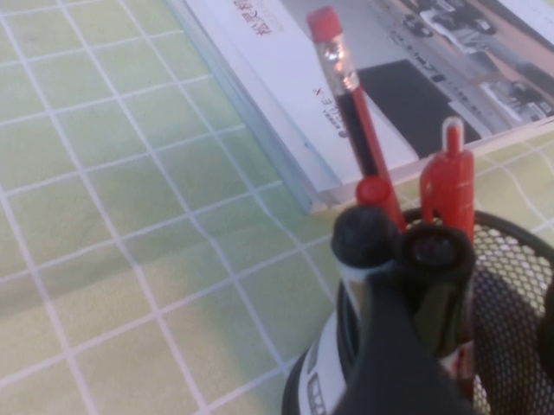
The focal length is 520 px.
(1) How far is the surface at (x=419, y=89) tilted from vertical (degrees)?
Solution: 88
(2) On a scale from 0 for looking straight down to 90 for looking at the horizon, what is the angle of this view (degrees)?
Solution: 39
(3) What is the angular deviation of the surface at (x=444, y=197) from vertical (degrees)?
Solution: 16
